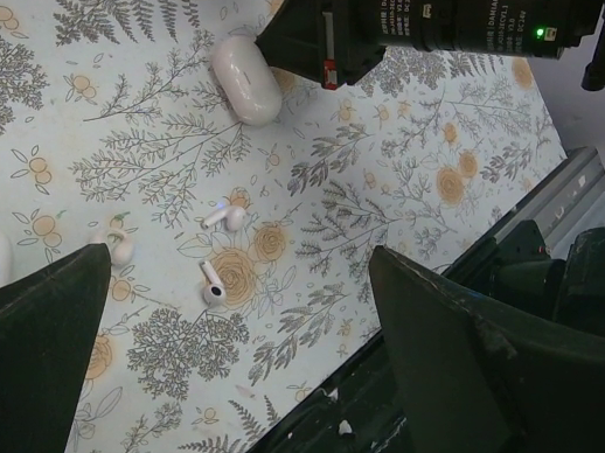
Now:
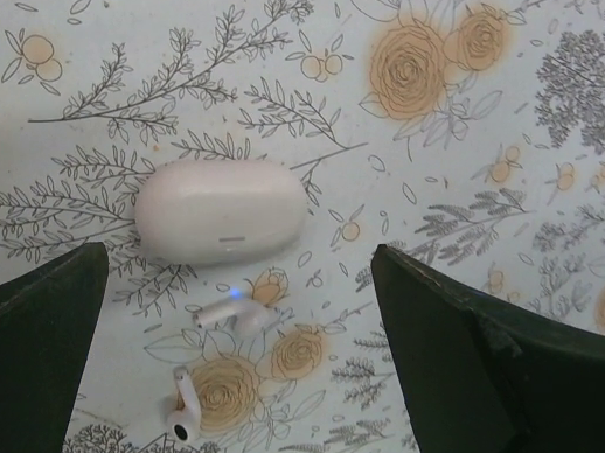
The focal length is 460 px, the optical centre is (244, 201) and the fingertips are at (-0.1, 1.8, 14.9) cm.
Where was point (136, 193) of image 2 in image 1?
[149, 153]
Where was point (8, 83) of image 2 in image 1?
[69, 102]
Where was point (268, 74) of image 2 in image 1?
[201, 78]
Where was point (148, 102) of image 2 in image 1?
[144, 102]
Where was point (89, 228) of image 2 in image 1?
[128, 176]
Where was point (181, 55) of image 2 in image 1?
[154, 75]
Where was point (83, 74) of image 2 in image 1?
[107, 92]
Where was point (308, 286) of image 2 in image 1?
[261, 196]
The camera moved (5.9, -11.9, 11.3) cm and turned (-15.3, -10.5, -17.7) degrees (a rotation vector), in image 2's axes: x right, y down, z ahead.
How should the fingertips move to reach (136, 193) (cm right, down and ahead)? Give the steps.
Same point in image 1: (149, 153)
Lens distortion: small
With the camera's turn undone = (149, 153) rotated by (15.3, 10.5, 17.7) degrees = (270, 10)
Disparity in y = 10 - 193 = -183 px
Pixels from centre = 10 - 201 = -191 px
Depth = (focal length * move down - pixels from centre * move ahead) / disparity = (460 * (-11.9) - (-191) * 11.3) / (-183) = (-5474 - (-2158.3)) / (-183) = -3315.7 / (-183) = 18.1 cm
Right of the camera = (x - centre x) * depth / focal length = (136 - 244) * 18.1 / 460 = -4.2 cm
Down from the camera = (y - centre y) * depth / focal length = (193 - 201) * 18.1 / 460 = -0.3 cm
From the fingertips = (right, down, depth) - fingertips = (-4.2, -0.3, 18.1) - (-0.1, 1.8, 14.9) = (-4.1, -2.1, 3.2) cm
Would closing now pinch that exact spot? no
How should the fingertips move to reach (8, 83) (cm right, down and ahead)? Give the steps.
Same point in image 1: (69, 102)
Lens distortion: small
With the camera's turn undone = (69, 102) rotated by (15.3, 10.5, 17.7) degrees = (205, -69)
Disparity in x = 205 - 8 = 197 px
Pixels from centre = 205 - 244 = -39 px
Depth = (focal length * move right - pixels from centre * move ahead) / disparity = (460 * 5.9 - (-39) * 11.3) / 197 = (2714 - (-440.7)) / 197 = 3154.7 / 197 = 16.0 cm
Right of the camera = (x - centre x) * depth / focal length = (8 - 244) * 16.0 / 460 = -8.2 cm
Down from the camera = (y - centre y) * depth / focal length = (83 - 201) * 16.0 / 460 = -4.1 cm
From the fingertips = (right, down, depth) - fingertips = (-8.2, -4.1, 16.0) - (-0.1, 1.8, 14.9) = (-8.1, -5.9, 1.1) cm
Would closing now pinch that exact spot? no
